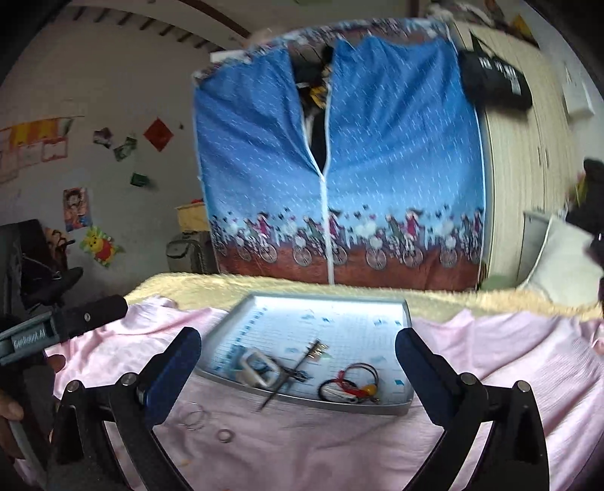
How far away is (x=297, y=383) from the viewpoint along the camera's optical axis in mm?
314

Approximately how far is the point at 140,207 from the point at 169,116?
1.18 m

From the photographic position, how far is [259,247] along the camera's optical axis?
1251mm

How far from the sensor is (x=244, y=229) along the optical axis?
1.25 m

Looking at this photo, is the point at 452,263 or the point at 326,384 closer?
the point at 326,384

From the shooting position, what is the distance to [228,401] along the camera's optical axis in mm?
286

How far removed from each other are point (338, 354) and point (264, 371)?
12.6 centimetres

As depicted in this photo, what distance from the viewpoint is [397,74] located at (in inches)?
27.62

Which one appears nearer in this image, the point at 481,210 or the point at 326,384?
the point at 326,384

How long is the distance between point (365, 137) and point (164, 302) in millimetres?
993

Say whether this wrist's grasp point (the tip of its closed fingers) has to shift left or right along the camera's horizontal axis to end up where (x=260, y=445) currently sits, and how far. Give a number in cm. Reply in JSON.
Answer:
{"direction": "left", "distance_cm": 4.8}

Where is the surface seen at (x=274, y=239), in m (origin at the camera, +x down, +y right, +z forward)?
(-0.121, -0.127, 1.201)

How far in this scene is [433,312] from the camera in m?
0.41

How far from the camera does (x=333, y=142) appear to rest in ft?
3.15

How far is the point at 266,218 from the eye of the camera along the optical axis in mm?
1175

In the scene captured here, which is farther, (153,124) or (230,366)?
(153,124)

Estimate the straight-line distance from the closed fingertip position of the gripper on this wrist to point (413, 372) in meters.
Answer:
0.07

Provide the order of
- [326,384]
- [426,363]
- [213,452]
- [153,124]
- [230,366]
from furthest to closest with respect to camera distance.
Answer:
1. [153,124]
2. [230,366]
3. [326,384]
4. [213,452]
5. [426,363]

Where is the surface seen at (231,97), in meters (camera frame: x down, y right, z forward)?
(-0.931, -0.375, 1.022)

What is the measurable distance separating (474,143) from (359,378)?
1.05 metres

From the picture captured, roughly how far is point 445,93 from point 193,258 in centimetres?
168.7

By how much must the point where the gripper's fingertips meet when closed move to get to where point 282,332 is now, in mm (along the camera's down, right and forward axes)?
(97, -32, 300)

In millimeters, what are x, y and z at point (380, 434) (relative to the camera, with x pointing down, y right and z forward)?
(204, 97, 207)

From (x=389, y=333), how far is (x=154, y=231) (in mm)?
2447

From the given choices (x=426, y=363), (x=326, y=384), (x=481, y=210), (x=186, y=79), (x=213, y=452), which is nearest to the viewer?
(x=426, y=363)

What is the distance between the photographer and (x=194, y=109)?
1.14m

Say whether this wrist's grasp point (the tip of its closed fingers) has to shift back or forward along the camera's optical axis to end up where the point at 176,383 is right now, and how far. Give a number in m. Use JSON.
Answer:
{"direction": "back", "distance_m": 0.055}
